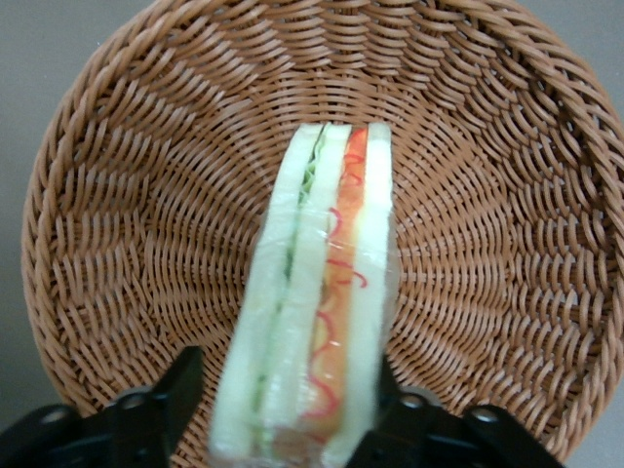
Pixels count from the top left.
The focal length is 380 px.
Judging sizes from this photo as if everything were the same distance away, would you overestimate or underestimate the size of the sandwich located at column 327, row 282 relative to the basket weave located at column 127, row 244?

Overestimate.

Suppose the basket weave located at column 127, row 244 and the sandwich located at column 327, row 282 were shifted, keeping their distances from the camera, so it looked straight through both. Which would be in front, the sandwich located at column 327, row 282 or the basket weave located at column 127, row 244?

The sandwich.

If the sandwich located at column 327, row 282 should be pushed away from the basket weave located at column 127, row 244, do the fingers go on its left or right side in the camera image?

Left.

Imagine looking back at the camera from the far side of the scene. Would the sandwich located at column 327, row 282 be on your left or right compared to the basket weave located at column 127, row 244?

Left.

